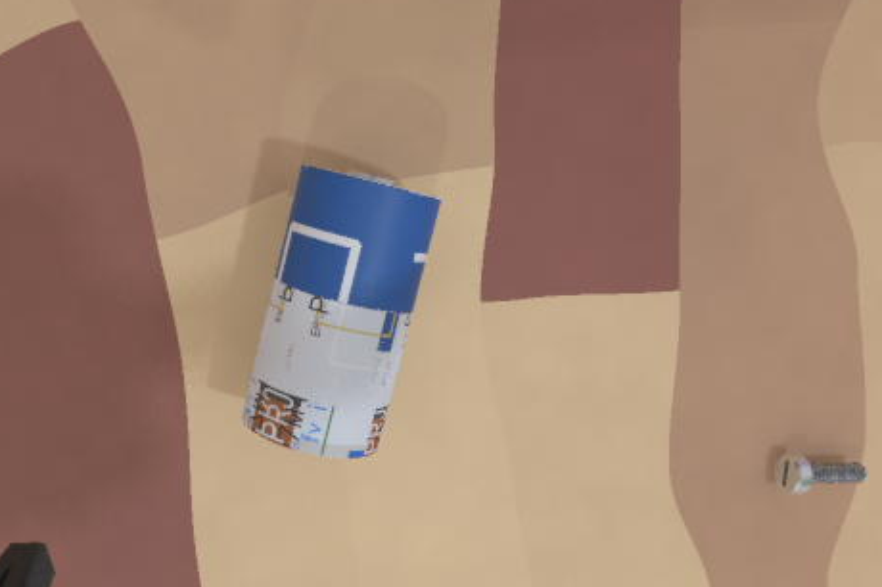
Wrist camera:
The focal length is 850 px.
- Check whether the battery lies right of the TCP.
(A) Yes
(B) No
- B
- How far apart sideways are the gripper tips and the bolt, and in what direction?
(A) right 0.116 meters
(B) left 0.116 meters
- A
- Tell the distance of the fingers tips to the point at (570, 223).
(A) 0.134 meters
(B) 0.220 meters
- A
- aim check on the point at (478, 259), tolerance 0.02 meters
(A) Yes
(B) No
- B
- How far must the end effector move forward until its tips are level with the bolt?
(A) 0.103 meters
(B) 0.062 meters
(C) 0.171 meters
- A
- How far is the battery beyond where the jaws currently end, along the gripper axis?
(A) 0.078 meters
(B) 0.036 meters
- A
